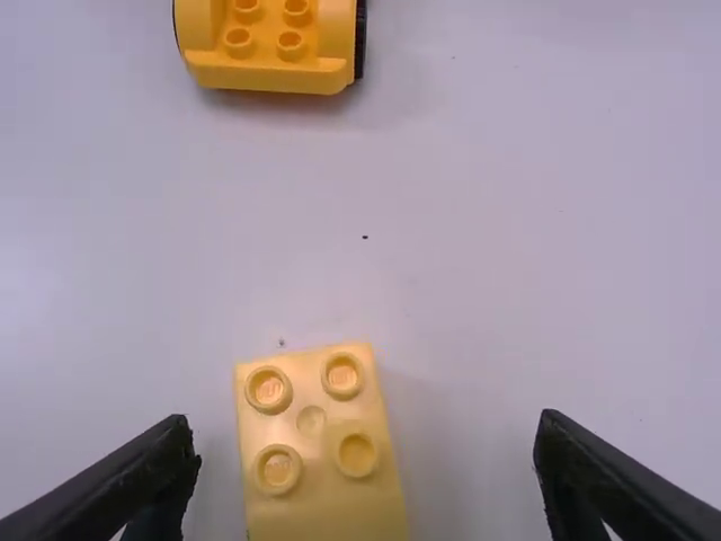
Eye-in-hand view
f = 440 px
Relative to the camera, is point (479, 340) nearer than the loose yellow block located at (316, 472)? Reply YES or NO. NO
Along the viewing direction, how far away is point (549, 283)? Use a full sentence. Relative to the camera, point (549, 283) sits at a depth of 0.127 metres.
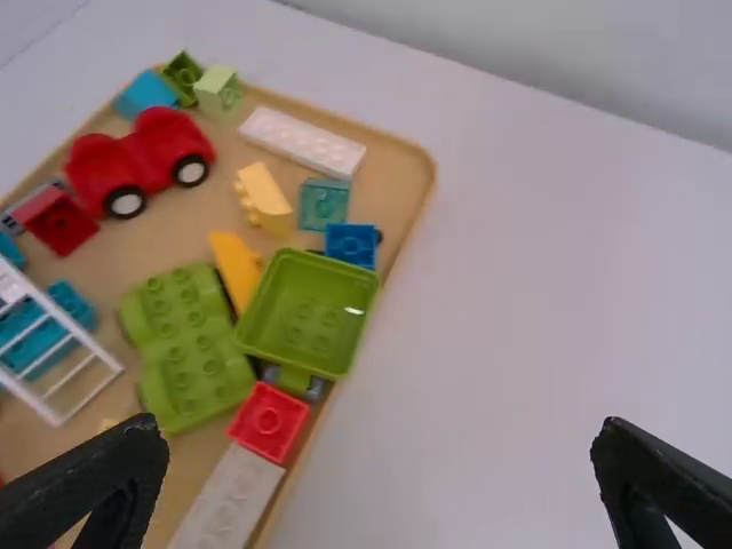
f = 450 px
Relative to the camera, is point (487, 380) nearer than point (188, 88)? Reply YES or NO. YES
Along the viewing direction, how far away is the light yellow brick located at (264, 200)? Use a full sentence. Relative to the camera, the light yellow brick located at (264, 200) sits at a depth of 0.292 metres.
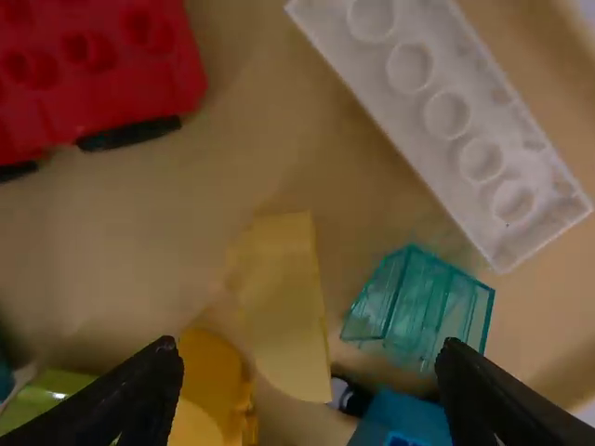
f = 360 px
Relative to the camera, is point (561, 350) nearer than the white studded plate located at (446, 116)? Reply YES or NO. NO
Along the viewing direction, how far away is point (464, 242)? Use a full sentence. Relative to the camera, point (464, 242) sits at a depth of 0.119 metres.
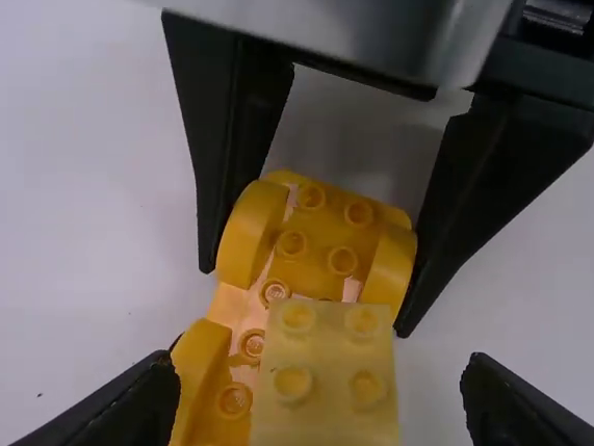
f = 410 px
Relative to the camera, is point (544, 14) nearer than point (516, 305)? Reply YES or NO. YES
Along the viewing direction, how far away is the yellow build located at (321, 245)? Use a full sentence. Relative to the camera, the yellow build located at (321, 245) sits at a depth of 0.125 metres.
